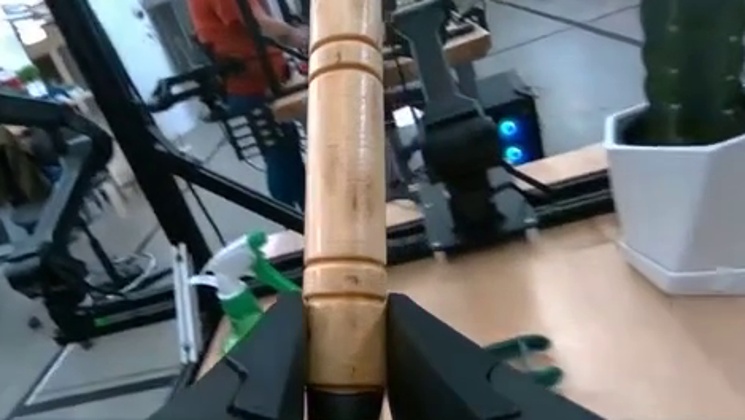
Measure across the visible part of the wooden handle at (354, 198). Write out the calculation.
True span ≈ 1.6 cm
Edges: (307, 198), (385, 198)
Apparent span = 385 - 307 = 78 px
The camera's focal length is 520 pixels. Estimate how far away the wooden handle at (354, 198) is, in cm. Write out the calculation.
Distance from the camera = focal length × true span / apparent span = 520 × 1.6 / 78 = 10.7 cm
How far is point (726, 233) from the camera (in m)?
0.396
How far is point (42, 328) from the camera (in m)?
3.052
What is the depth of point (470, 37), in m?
1.717
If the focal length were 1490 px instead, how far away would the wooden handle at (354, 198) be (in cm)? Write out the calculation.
Distance from the camera = focal length × true span / apparent span = 1490 × 1.6 / 78 = 30.6 cm
